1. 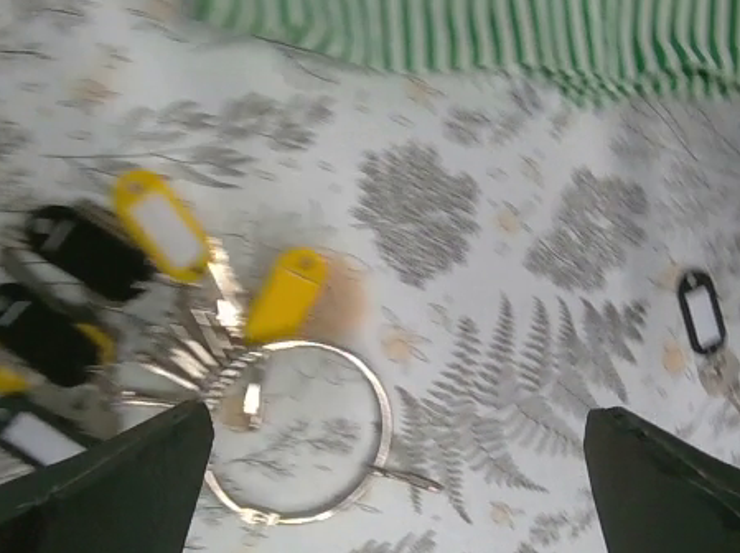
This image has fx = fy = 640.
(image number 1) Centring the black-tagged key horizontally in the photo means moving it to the right.
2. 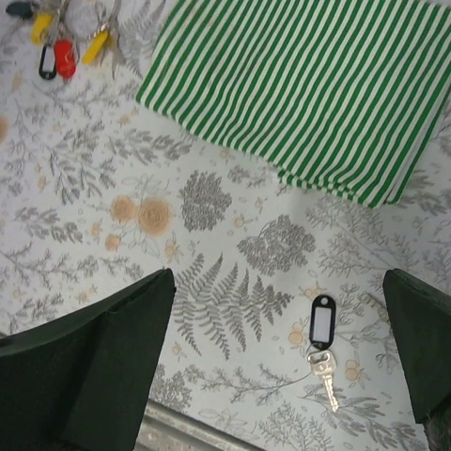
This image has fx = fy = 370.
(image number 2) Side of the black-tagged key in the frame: right.
